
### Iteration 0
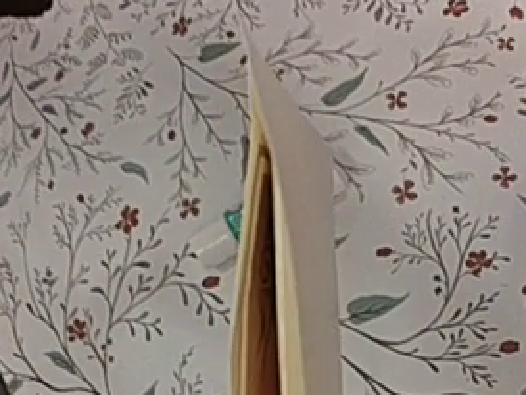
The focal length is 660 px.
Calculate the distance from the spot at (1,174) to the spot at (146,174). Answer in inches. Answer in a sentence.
From the spot at (1,174) to the spot at (146,174) it is 6 inches.
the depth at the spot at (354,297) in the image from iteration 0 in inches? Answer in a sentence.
The spot at (354,297) in the image from iteration 0 sits 13 inches from the camera.
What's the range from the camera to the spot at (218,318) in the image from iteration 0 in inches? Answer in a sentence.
The spot at (218,318) in the image from iteration 0 appears at a camera distance of 14 inches.

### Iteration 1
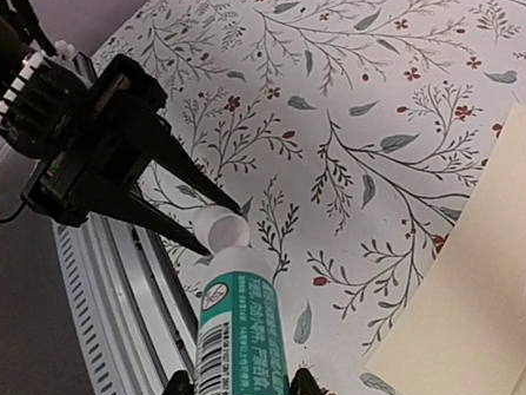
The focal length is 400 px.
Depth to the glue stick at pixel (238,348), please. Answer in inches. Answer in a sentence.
The range from the camera to the glue stick at pixel (238,348) is 3 inches.
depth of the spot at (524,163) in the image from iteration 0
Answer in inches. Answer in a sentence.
The spot at (524,163) in the image from iteration 0 lies at roughly 13 inches from the camera.
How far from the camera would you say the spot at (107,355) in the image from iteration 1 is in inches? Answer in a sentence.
From the lens, the spot at (107,355) in the image from iteration 1 is about 13 inches away.
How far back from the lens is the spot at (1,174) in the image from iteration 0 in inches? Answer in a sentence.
The scene depth at the spot at (1,174) in the image from iteration 0 is 20 inches.
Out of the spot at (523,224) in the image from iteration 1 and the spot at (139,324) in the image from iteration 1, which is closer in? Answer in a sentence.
In the comparison between the spot at (523,224) in the image from iteration 1 and the spot at (139,324) in the image from iteration 1, the closer to the camera is the spot at (523,224) in the image from iteration 1.
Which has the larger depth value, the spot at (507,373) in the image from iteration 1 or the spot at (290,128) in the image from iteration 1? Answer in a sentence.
Measured from the camera, the farther of the spot at (507,373) in the image from iteration 1 and the spot at (290,128) in the image from iteration 1 is the spot at (290,128) in the image from iteration 1.
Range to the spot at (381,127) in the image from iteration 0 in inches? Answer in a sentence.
The spot at (381,127) in the image from iteration 0 appears at a camera distance of 15 inches.
